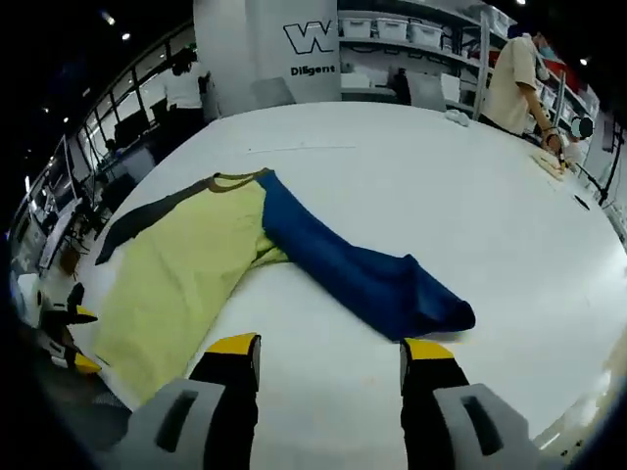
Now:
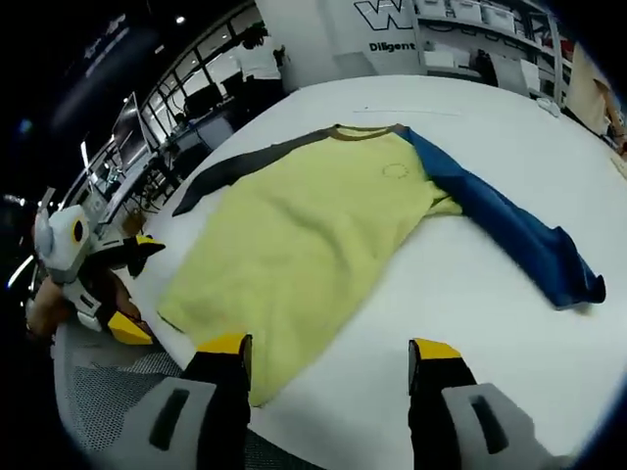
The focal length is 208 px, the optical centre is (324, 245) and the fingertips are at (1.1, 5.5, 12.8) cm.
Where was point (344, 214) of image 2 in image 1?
[191, 270]
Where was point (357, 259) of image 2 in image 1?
[195, 309]
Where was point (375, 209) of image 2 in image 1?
[216, 263]
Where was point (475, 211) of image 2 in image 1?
[298, 258]
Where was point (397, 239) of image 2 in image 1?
[226, 290]
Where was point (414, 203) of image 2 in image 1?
[240, 257]
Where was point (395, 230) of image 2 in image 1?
[222, 283]
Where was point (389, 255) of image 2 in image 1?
[222, 303]
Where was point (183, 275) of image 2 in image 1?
[105, 320]
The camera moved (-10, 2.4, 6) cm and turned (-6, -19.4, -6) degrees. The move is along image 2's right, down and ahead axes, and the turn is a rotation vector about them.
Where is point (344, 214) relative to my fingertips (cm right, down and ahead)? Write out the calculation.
Same point in image 1: (191, 270)
Lens distortion: too large to triangulate
Estimated depth ≈ 20.4 cm
Right of the camera = (x - centre x) · depth / focal length = (344 - 324) · 20.4 / 208 = 2.0 cm
Down from the camera = (y - centre y) · depth / focal length = (214 - 245) · 20.4 / 208 = -3.0 cm
Offset = (right, down, depth) - fingertips = (2.0, -3.0, 20.4) - (1.1, 5.5, 12.8) = (0.9, -8.5, 7.6) cm
Between the fingers? no
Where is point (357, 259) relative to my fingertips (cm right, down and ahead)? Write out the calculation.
Same point in image 1: (195, 309)
Lens distortion: too large to triangulate
Estimated depth ≈ 16.3 cm
Right of the camera = (x - centre x) · depth / focal length = (357 - 324) · 16.3 / 208 = 2.6 cm
Down from the camera = (y - centre y) · depth / focal length = (259 - 245) · 16.3 / 208 = 1.1 cm
Offset = (right, down, depth) - fingertips = (2.6, 1.1, 16.3) - (1.1, 5.5, 12.8) = (1.5, -4.4, 3.5) cm
Between the fingers? no
